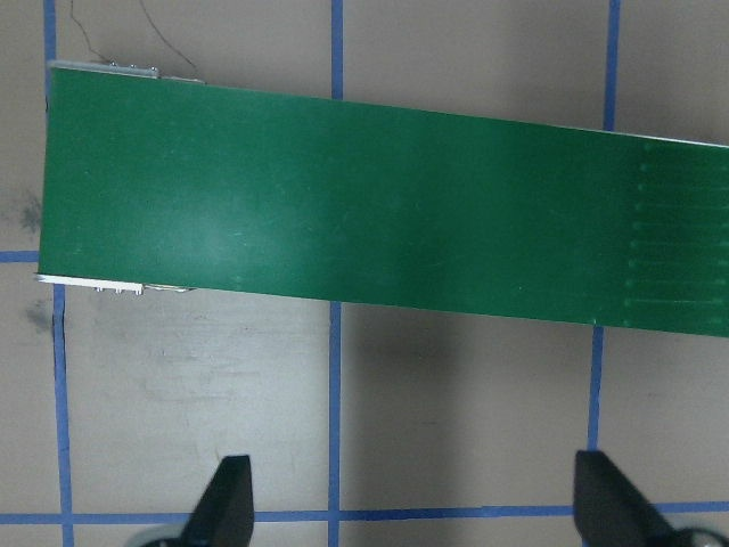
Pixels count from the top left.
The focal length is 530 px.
Between the spot at pixel (194, 153) and the spot at pixel (657, 406), the nearer to the camera turns out to be the spot at pixel (194, 153).
Between the spot at pixel (374, 131) and the spot at pixel (237, 353), the nearer to the camera turns out to be the spot at pixel (374, 131).
Between the spot at pixel (117, 221) and the spot at pixel (333, 87), the nearer to the camera turns out to be the spot at pixel (117, 221).
